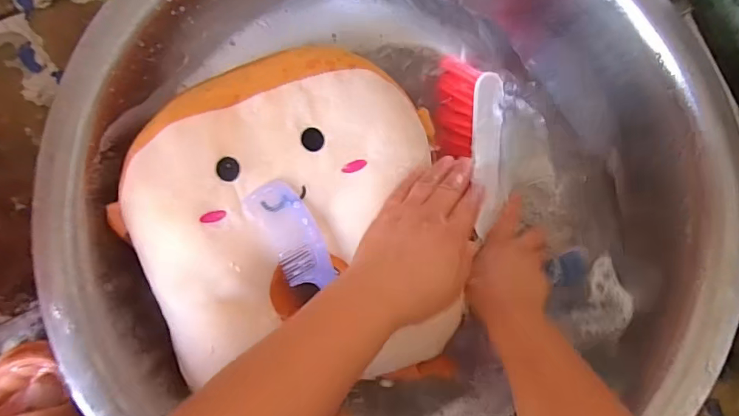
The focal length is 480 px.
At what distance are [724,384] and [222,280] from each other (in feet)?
1.868

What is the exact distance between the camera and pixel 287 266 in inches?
15.84

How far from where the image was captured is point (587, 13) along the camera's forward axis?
428mm

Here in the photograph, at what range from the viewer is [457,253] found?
13.56 inches

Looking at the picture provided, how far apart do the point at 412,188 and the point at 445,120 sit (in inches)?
5.55

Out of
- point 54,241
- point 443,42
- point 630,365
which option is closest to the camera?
point 54,241

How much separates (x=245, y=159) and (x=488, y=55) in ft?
0.961

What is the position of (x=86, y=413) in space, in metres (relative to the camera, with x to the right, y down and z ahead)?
(-0.213, 0.155, 0.359)

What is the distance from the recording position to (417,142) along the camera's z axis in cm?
41.2

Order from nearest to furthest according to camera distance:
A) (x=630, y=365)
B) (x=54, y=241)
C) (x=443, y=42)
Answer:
(x=54, y=241) < (x=630, y=365) < (x=443, y=42)

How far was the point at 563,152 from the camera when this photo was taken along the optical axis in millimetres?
541

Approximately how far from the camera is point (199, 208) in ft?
1.237

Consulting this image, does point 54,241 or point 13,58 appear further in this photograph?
point 13,58

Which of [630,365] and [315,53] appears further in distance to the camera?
[630,365]

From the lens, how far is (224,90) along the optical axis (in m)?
0.399

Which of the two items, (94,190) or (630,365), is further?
(630,365)

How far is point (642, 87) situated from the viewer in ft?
1.413

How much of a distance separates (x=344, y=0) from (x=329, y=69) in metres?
0.139

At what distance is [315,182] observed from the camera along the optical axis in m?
0.394

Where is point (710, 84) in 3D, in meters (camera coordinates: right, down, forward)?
(0.281, -0.102, 0.394)

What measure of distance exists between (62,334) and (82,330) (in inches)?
0.54

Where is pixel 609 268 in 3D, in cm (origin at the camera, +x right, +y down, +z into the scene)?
(23.7, 6.0, 46.9)

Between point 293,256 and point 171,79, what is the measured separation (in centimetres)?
21.3
